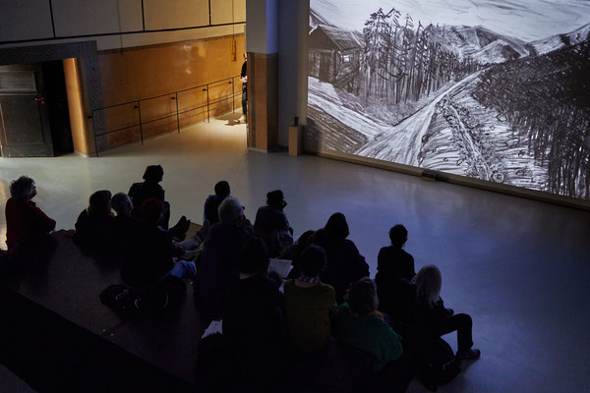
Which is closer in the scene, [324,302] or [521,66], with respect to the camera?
[324,302]

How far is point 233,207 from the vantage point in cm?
402

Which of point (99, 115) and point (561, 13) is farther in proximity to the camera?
point (99, 115)

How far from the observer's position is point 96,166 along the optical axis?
942 cm

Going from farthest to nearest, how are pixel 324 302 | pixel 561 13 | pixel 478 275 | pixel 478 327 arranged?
1. pixel 561 13
2. pixel 478 275
3. pixel 478 327
4. pixel 324 302

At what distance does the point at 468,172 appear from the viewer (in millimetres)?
8445

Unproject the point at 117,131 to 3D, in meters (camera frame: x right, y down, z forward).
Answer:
(-3.49, -1.28, 10.55)

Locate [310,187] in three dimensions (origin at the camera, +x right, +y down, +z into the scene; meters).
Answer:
(0.24, -0.15, 8.43)

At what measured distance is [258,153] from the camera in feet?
33.5

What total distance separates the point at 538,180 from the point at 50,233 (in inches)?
257

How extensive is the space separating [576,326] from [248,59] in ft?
23.6

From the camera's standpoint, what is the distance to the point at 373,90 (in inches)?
354

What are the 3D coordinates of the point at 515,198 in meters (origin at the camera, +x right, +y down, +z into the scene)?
(3.29, 0.04, 8.02)

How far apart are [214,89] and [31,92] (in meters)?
4.51

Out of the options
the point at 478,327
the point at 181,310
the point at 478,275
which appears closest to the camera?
the point at 181,310

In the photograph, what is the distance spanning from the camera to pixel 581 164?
7.51m

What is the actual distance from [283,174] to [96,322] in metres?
5.50

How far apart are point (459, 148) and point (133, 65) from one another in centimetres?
638

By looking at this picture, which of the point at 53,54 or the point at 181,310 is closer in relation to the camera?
the point at 181,310

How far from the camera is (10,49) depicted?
8.39 metres

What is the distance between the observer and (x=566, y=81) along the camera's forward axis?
288 inches

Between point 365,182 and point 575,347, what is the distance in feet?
14.8

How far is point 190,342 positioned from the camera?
141 inches
